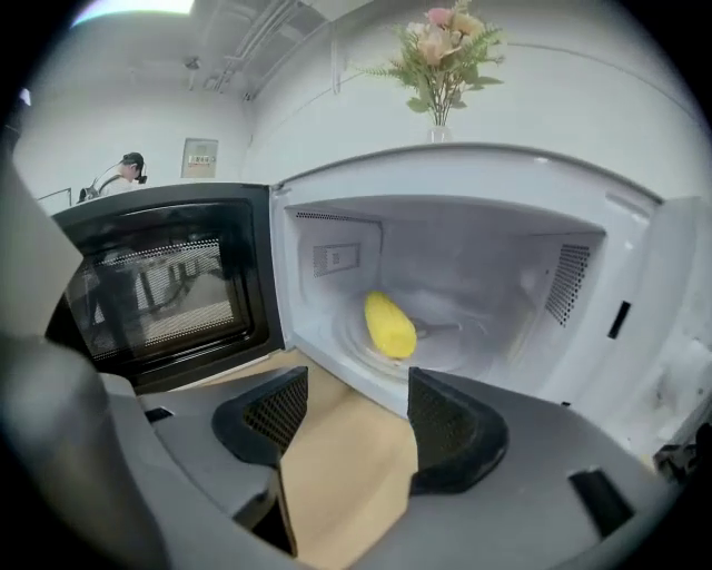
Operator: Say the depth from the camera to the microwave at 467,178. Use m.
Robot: About 0.077 meters.
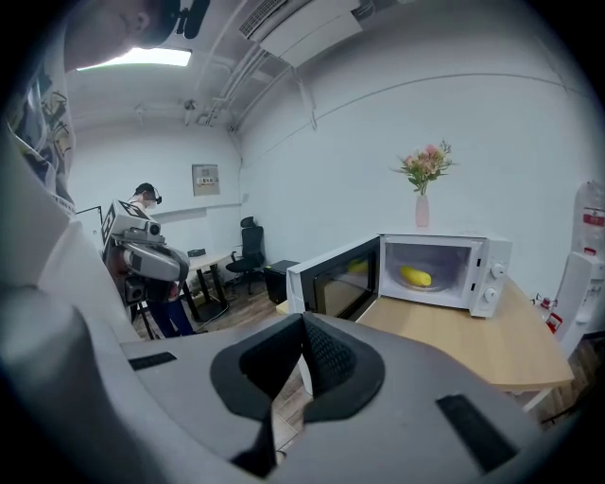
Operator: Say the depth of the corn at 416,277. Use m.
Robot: About 0.429 meters.
